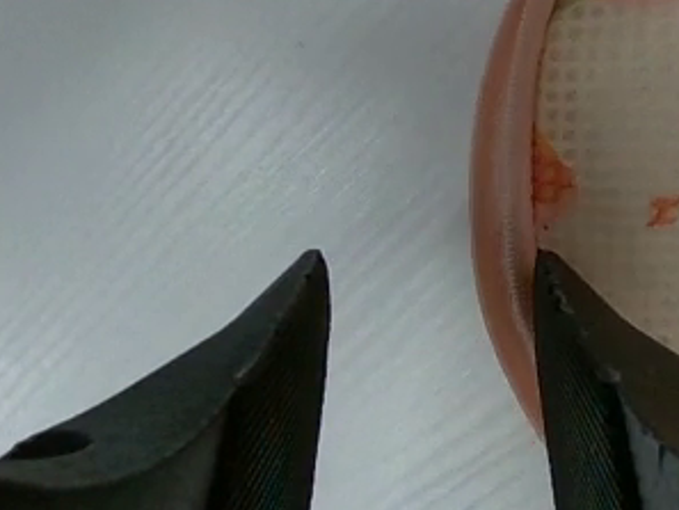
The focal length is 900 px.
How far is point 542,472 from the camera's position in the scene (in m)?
0.196

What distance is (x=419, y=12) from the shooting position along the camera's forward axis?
0.584 feet

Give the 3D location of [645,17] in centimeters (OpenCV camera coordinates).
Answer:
(4.6, -3.6, 12.8)

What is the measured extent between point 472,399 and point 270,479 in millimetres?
104

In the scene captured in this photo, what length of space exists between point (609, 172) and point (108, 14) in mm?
117

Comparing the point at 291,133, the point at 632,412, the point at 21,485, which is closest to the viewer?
the point at 21,485

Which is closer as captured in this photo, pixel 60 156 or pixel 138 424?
pixel 138 424

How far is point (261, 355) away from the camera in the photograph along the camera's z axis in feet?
0.341

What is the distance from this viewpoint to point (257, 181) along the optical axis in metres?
0.197

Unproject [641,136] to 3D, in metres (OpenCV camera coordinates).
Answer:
(0.047, -0.018, 0.134)

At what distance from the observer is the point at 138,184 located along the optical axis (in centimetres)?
20.5

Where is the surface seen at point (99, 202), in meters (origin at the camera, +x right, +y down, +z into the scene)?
(-0.054, -0.012, 0.209)

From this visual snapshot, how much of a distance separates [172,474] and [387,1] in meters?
0.131

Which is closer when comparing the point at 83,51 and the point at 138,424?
the point at 138,424

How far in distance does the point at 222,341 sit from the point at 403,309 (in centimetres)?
8.9

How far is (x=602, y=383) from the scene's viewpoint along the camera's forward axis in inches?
3.61

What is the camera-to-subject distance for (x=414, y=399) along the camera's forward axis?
0.656 feet

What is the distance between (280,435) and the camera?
10.2 centimetres

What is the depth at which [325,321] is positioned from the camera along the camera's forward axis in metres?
0.145

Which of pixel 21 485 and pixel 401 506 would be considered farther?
pixel 401 506

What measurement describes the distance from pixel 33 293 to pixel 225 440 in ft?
0.493

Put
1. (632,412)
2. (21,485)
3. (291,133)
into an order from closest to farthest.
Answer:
(21,485) → (632,412) → (291,133)

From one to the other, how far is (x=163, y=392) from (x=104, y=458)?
0.020 metres
